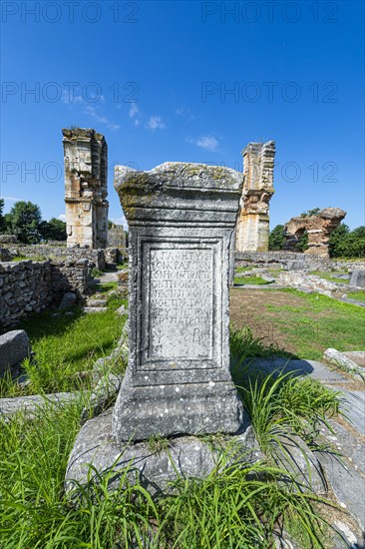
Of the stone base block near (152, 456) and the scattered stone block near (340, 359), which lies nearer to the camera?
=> stone base block
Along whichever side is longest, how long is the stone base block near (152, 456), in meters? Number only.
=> 0.90
